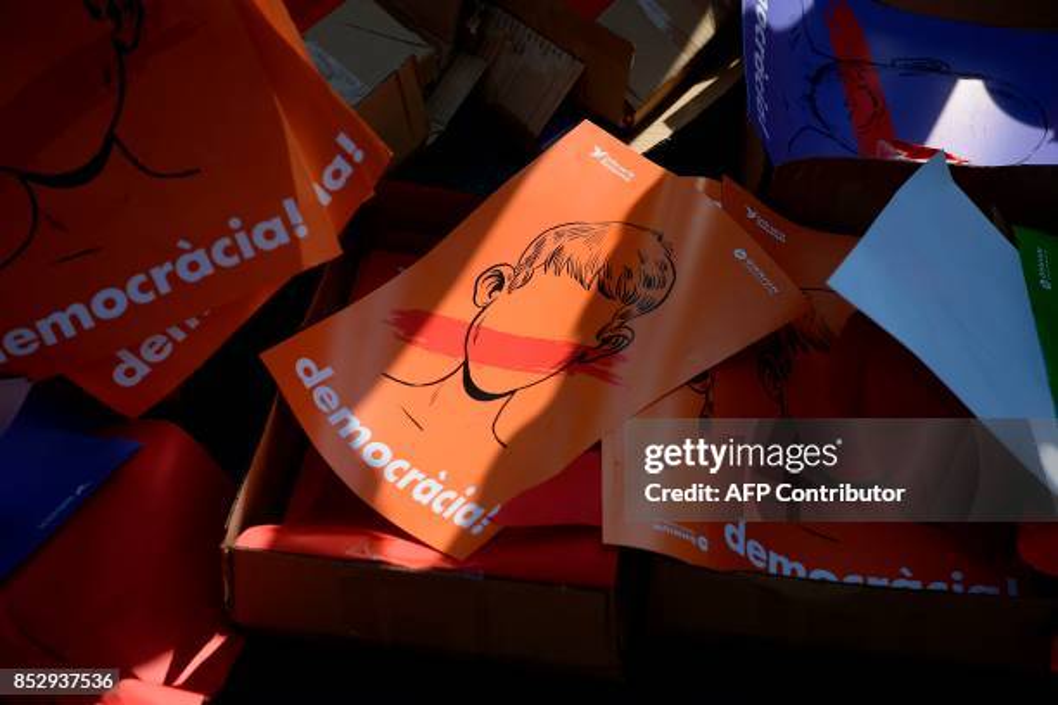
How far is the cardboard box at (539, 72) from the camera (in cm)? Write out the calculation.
Edge pixels: (484, 27), (574, 86)
Real size ≈ 15.4 cm
Apparent size = √((574 − 484)² + (86 − 27)²) = 108 px
Focal length ≈ 1020 px
Depth = focal length × real size / apparent size = 1020 × 15.4 / 108 = 145.4 cm
